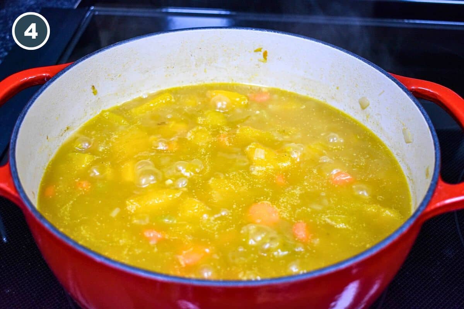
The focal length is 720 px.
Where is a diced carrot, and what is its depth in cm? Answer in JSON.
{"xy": [263, 213], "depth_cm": 52.0}
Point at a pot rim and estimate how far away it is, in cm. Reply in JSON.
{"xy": [227, 283], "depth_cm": 40.0}
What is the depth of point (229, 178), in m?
0.554
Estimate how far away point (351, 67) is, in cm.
61.3
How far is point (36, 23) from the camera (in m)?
0.721
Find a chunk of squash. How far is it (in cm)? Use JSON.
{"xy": [152, 200], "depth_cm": 52.8}
